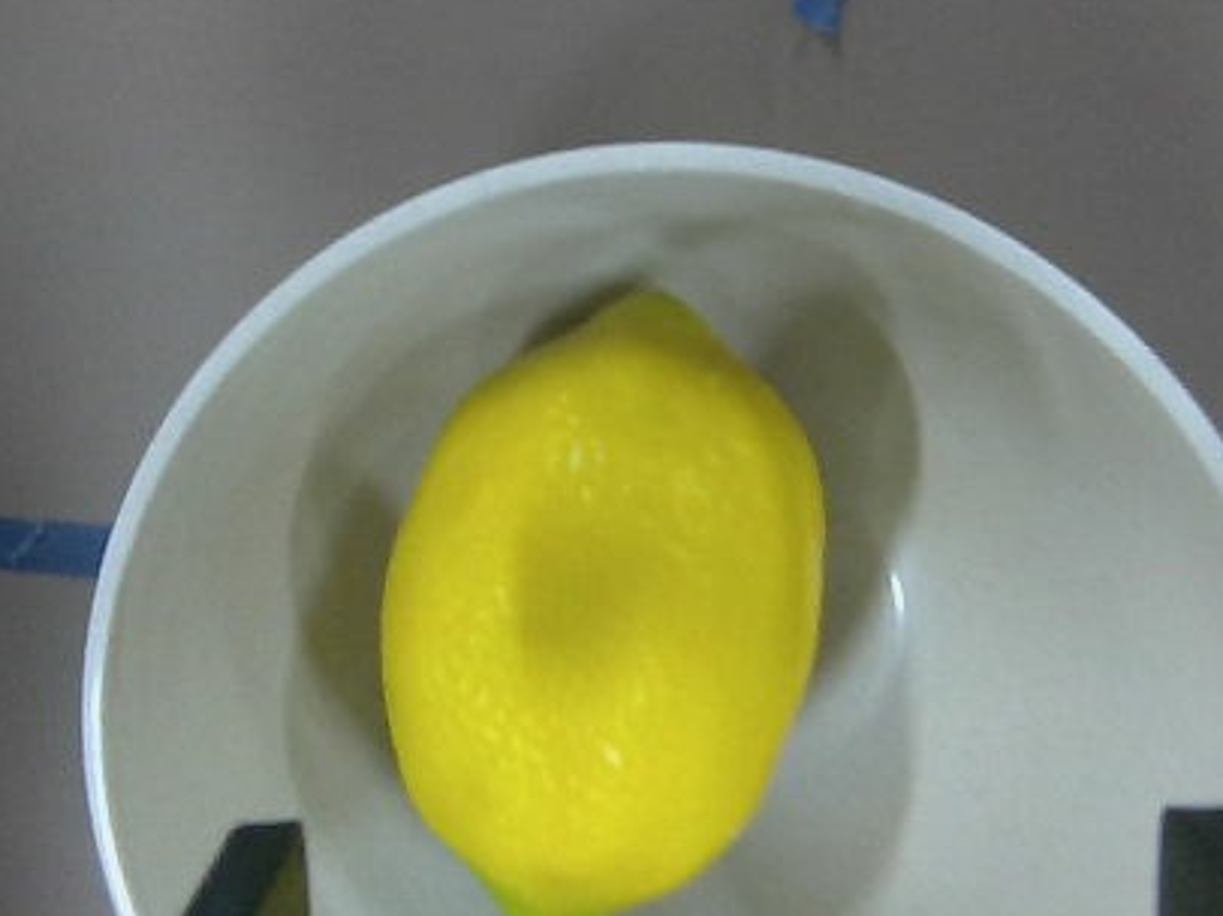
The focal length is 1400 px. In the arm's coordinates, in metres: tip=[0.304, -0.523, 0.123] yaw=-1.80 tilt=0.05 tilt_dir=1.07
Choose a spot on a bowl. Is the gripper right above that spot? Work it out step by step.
Bowl: at (1067, 649)
Spot straight below the gripper: (718, 706)
Gap right in the image ≈ 0.057 m
Gap up in the image ≈ -0.001 m
Image right, in the arm's axes = (cos(yaw), sin(yaw)) = (cos(-1.80), sin(-1.80)) = (-0.227, -0.974)
Image up, in the arm's axes = (-sin(yaw), cos(yaw)) = (0.974, -0.227)
Move = gap right × image right + gap up × image up = 0.057 × (-0.227, -0.974) + (-0.001) × (0.974, -0.227) = (-0.014, -0.055) m
Goal = tip + move = (0.304, -0.523) + (-0.014, -0.055) = (0.290, -0.578) m
Length of the move = √((-0.014)² + (-0.055)²) = 0.057 m
Lined up (within 0.02 m)? 0.057 ≥ 0.02, so no
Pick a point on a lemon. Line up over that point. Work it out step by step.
Lemon: at (603, 567)
Spot straight below the gripper: (718, 706)
Gap right in the image ≈ -0.016 m
Gap up in the image ≈ 0.021 m
Image right, in the arm's axes = (cos(yaw), sin(yaw)) = (cos(-1.80), sin(-1.80)) = (-0.227, -0.974)
Image up, in the arm's axes = (-sin(yaw), cos(yaw)) = (0.974, -0.227)
Move = gap right × image right + gap up × image up = -0.016 × (-0.227, -0.974) + 0.021 × (0.974, -0.227) = (0.024, 0.011) m
Goal = tip + move = (0.304, -0.523) + (0.024, 0.011) = (0.328, -0.512) m
Length of the move = √(0.024² + 0.011²) = 0.026 m
Lined up to begin with (within 0.02 m)? 0.026 ≥ 0.02, so no
